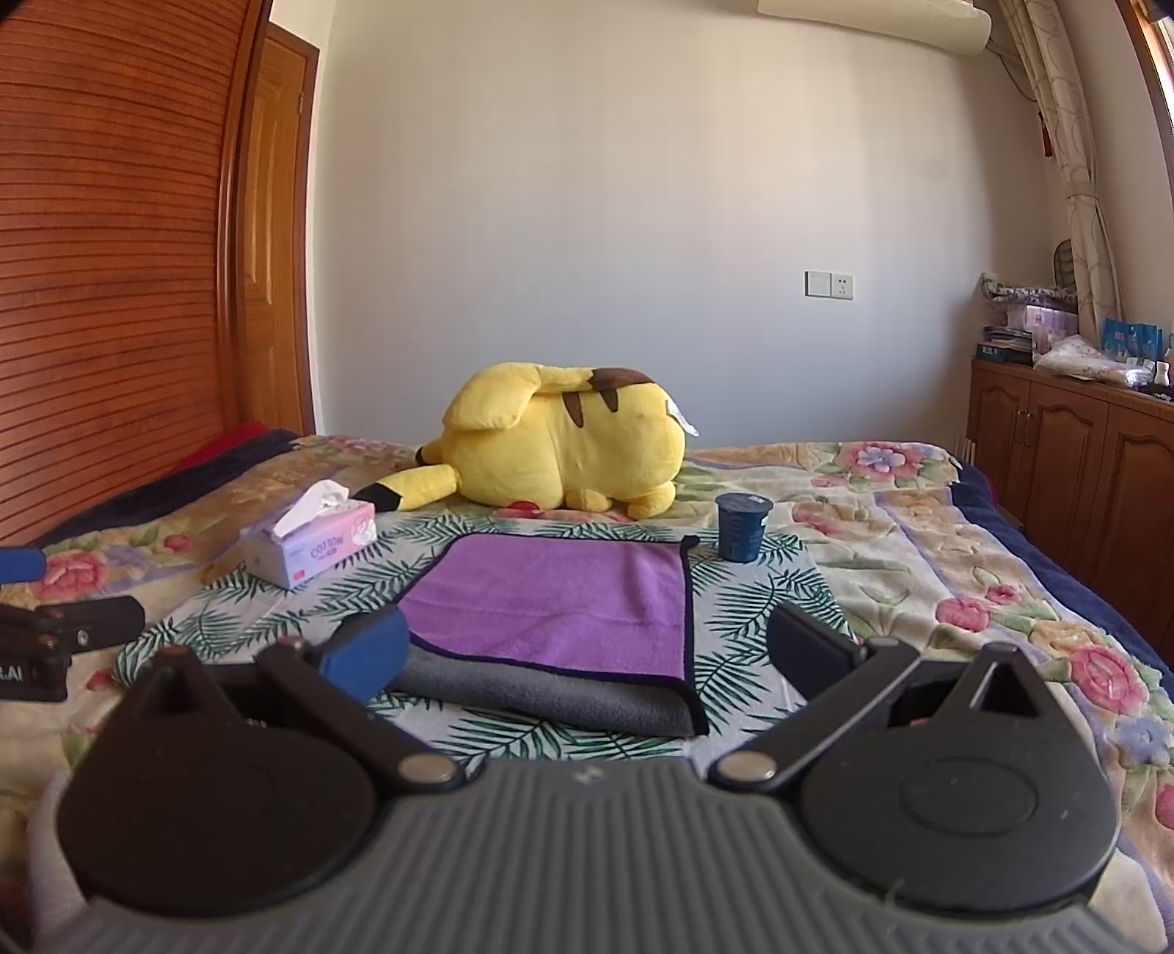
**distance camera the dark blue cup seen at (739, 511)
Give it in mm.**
584 millimeters.

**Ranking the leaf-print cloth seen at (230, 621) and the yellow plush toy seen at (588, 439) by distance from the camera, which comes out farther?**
The yellow plush toy.

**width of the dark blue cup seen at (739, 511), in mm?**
52 millimeters.

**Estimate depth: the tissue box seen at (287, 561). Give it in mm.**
501 millimeters.

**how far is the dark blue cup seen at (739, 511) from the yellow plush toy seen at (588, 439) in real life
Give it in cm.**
29.5 centimeters.

